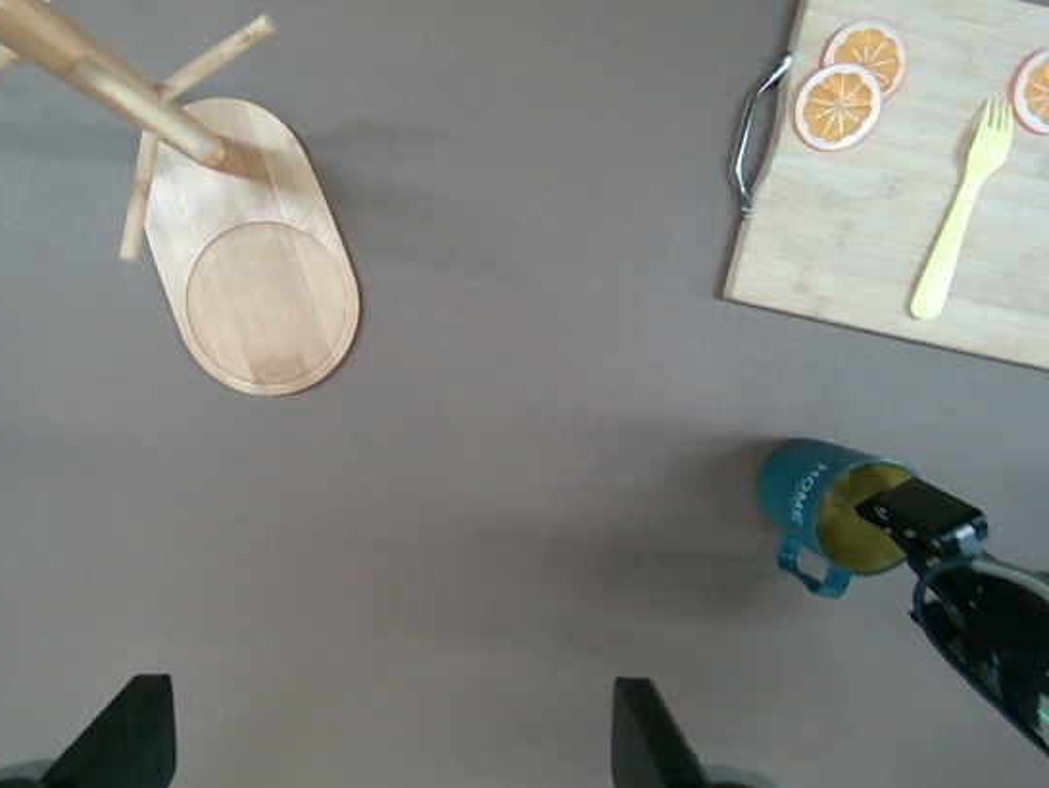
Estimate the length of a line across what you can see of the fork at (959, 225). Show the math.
True size ≈ 15.8 cm
Edge pixels: (924, 320), (1006, 103)
Size in pixels = √((1006 - 924)² + (320 - 103)²) = 232 px
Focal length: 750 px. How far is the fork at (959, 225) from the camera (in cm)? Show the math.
Depth = focal length · true size / size in pixels = 750 · 15.8 / 232 = 51.1 cm
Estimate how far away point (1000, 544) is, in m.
0.601
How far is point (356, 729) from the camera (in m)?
0.626
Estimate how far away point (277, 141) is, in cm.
53.5
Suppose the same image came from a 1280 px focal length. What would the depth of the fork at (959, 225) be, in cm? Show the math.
Depth = focal length · true size / size in pixels = 1280 · 15.8 / 232 = 87.2 cm
